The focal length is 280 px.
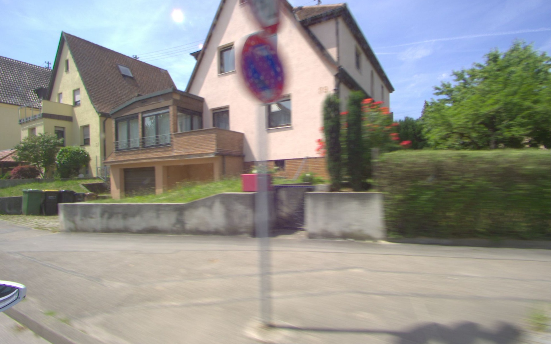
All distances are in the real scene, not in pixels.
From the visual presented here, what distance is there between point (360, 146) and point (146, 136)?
37.4ft

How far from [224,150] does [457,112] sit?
1138 centimetres

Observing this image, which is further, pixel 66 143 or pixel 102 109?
pixel 66 143

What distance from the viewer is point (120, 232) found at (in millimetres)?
6558

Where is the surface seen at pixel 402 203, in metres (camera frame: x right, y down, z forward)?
(2.43, 0.49, 5.41)

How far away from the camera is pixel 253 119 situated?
1267cm

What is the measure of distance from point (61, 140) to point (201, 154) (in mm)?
13217

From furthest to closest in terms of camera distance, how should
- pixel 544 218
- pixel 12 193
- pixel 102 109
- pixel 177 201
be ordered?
1. pixel 102 109
2. pixel 12 193
3. pixel 177 201
4. pixel 544 218

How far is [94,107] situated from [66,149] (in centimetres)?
350

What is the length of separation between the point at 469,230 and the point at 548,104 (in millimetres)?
9194

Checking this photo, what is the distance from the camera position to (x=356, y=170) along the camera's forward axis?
5.91m

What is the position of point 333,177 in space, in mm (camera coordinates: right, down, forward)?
(1219, 8, 6006)

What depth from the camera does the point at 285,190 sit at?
735 centimetres

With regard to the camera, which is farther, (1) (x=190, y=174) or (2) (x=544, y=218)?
(1) (x=190, y=174)

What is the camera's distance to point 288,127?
1173cm

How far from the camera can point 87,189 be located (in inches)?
568

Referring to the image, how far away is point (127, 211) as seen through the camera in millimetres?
6585

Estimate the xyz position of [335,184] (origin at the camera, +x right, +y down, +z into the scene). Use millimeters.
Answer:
(1273, 147, 6053)

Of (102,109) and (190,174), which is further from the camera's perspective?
(102,109)

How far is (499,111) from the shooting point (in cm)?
1204

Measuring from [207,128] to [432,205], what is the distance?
11.3 m

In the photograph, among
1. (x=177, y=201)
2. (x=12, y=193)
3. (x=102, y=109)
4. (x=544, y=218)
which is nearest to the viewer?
(x=544, y=218)

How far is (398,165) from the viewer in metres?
5.42
